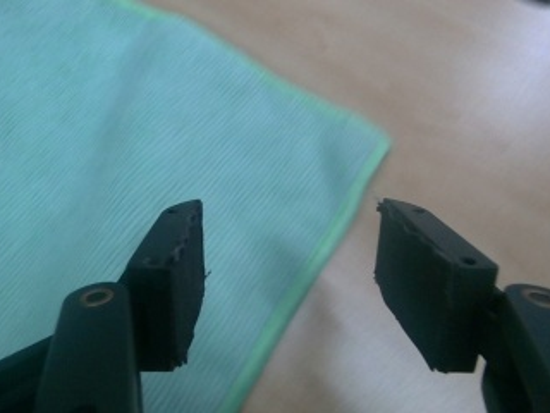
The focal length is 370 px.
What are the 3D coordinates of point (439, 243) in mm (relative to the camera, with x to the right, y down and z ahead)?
(34, 8, 79)

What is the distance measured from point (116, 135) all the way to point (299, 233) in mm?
91

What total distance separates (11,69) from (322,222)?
0.531 ft

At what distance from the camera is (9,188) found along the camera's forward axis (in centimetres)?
14.6

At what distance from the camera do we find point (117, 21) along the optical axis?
0.19m

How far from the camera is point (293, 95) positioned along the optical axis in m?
0.18

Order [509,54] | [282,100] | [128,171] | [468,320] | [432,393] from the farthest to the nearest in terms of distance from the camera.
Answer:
1. [509,54]
2. [282,100]
3. [128,171]
4. [432,393]
5. [468,320]

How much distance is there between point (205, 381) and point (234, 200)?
0.225ft

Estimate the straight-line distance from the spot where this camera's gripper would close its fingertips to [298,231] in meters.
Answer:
0.04

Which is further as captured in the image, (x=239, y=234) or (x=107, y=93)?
(x=107, y=93)

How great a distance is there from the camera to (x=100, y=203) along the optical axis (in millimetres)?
148

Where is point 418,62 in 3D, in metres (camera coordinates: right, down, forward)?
(0.074, -0.074, 0.196)

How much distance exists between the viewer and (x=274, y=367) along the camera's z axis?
13.0 cm

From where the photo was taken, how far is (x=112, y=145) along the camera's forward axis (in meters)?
0.16

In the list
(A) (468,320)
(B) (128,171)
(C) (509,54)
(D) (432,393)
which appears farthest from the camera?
(C) (509,54)

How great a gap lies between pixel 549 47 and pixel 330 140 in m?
0.14

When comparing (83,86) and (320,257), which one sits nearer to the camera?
(320,257)

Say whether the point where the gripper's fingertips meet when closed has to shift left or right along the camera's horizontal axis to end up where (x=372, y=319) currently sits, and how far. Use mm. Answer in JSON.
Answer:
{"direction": "right", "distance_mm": 32}

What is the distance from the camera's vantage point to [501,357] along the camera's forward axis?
2.69 inches

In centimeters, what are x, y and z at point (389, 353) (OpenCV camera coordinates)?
(4.1, 5.3, 13.6)

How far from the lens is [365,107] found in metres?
0.18

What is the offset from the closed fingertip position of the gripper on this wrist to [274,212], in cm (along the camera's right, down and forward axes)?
(-0.4, -0.6, 4.1)

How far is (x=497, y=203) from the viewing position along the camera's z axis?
0.545ft

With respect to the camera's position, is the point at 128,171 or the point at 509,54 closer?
the point at 128,171

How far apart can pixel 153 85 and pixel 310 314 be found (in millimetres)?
125

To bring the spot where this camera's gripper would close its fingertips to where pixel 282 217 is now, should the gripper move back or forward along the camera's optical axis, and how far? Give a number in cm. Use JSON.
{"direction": "forward", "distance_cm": 4.1}

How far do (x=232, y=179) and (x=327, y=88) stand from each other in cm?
6.8
